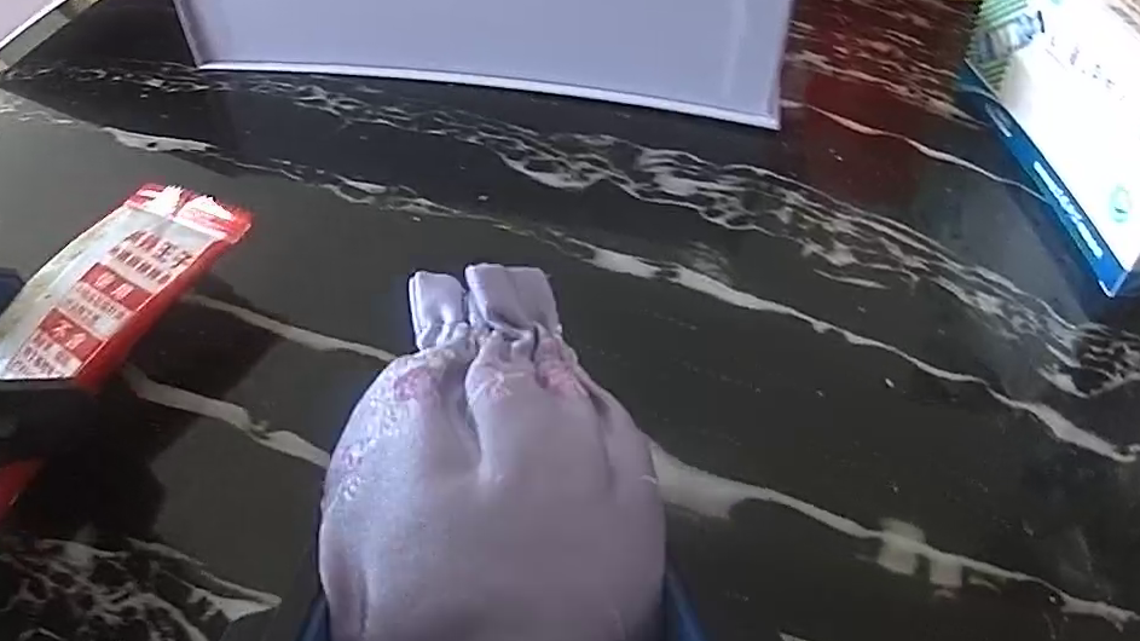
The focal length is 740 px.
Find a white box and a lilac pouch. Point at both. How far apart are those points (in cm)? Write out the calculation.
White box: pixel (635, 22), depth ≈ 21.5 cm
Lilac pouch: pixel (493, 519), depth ≈ 9.8 cm
Difference in the image plane ≈ 13.4 cm
Depth difference = 21.5 - 9.8 = 11.7 cm
Distance = sqrt(difference in the image plane^2 + depth difference^2) = sqrt(13.4^2 + 11.7^2) = 17.8 cm
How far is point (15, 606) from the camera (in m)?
0.140
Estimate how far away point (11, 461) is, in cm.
13.2
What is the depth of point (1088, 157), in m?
0.180
